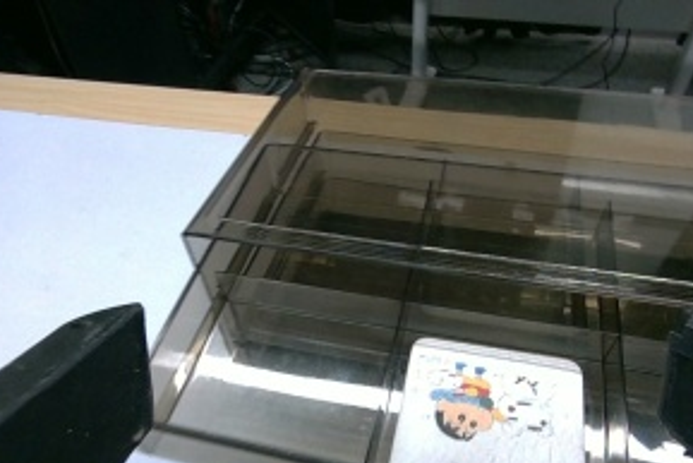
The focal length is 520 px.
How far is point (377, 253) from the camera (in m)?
0.174
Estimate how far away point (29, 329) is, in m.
0.295
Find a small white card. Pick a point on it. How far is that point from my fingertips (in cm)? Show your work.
Where the fingertips would meet: at (397, 317), depth ≈ 11.2 cm
Small white card: at (490, 425), depth ≈ 16.2 cm
Ahead = object depth - fingertip depth = 16.2 - 11.2 = 5.0 cm
Right of the fingertips ≈ 3.3 cm
Down from the fingertips ≈ 3.7 cm
Total distance = √(ahead² + right² + down²) = √(5.0² + 3.3² + 3.7²) = 7.0 cm
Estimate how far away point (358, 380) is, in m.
0.181
